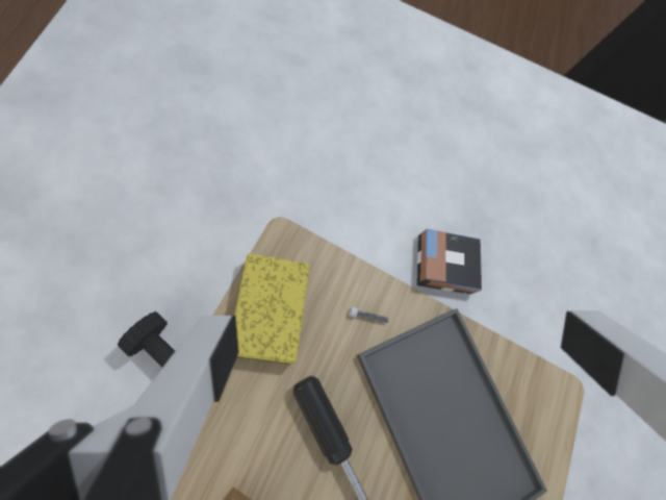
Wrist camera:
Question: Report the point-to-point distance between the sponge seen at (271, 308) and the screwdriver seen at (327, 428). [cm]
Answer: 11.0

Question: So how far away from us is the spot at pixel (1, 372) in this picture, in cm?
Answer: 31.5

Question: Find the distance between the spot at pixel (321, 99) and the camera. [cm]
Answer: 46.2

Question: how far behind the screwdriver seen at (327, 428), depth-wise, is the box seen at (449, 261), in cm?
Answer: 7.7

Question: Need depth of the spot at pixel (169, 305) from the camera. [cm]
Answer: 35.8

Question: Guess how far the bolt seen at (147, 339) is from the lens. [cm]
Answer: 32.2

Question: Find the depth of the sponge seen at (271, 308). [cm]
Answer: 35.4

